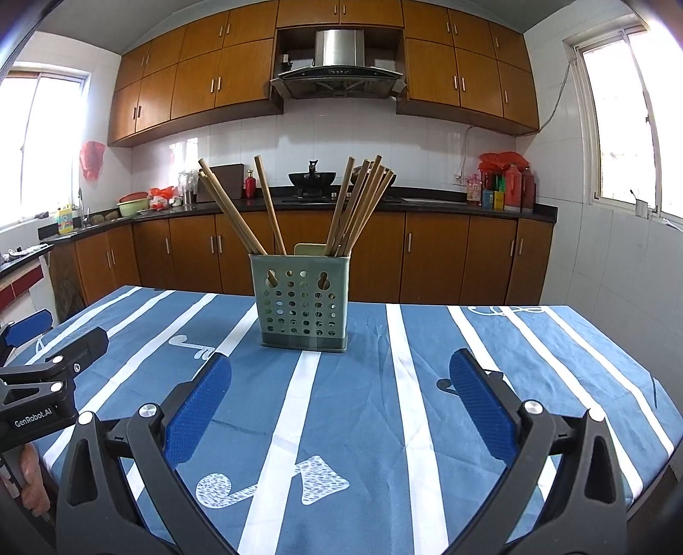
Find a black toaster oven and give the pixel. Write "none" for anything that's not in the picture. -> none
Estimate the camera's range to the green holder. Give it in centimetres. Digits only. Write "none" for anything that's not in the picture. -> 35.1
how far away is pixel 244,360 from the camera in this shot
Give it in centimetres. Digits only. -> 34.3
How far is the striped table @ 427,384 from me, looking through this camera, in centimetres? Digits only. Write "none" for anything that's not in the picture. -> 30.2
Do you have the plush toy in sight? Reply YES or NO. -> NO
